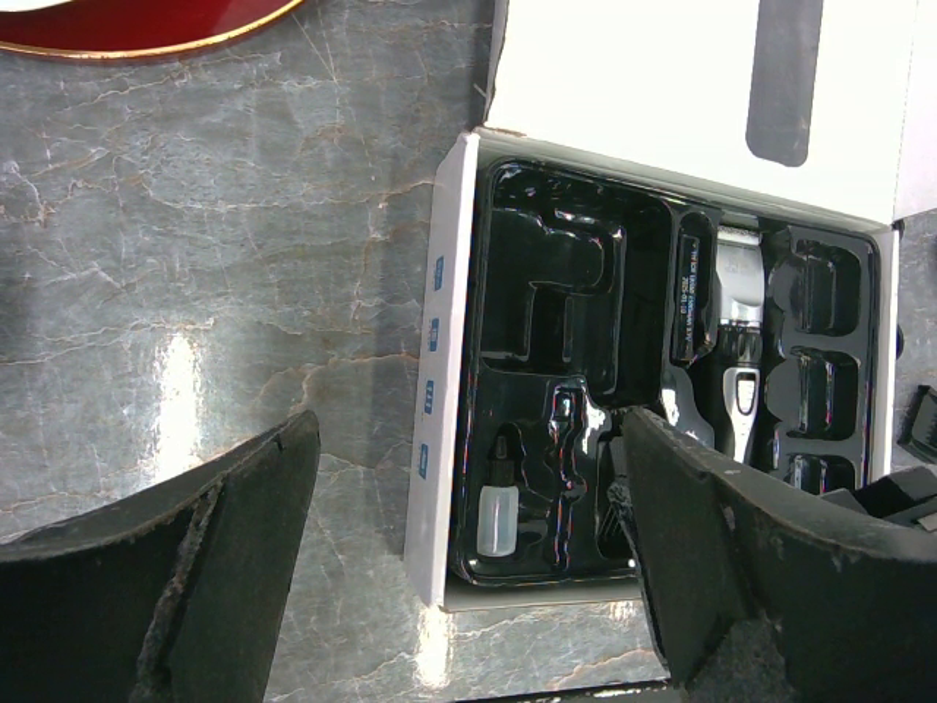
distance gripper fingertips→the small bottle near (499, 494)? 118 mm
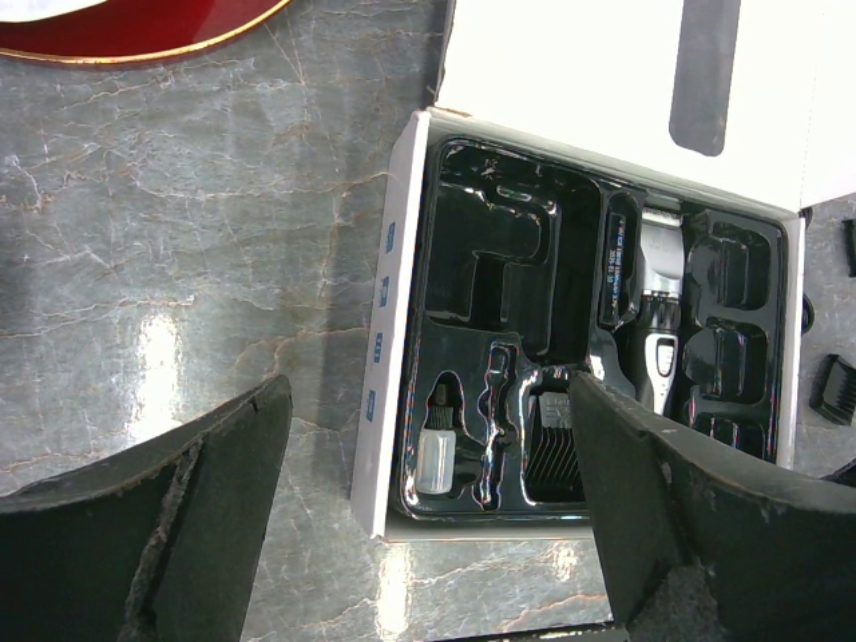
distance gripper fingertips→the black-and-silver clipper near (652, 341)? 208 mm
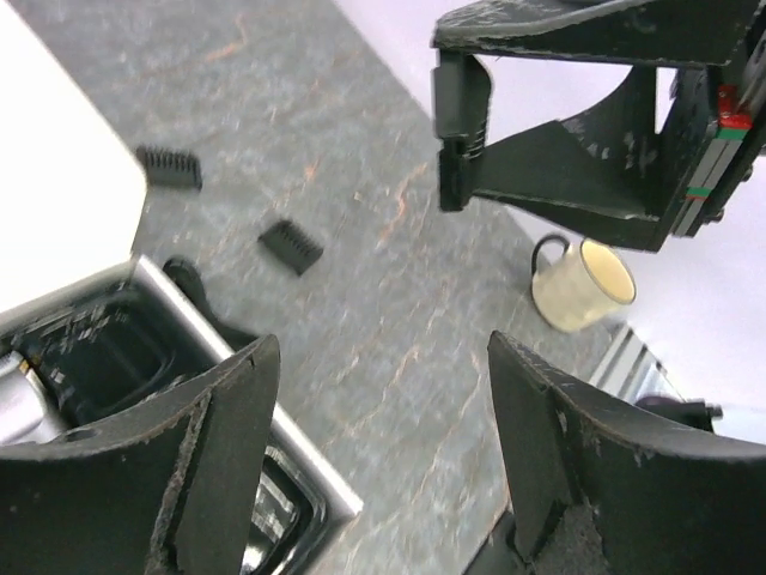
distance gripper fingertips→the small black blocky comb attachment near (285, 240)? 291 mm
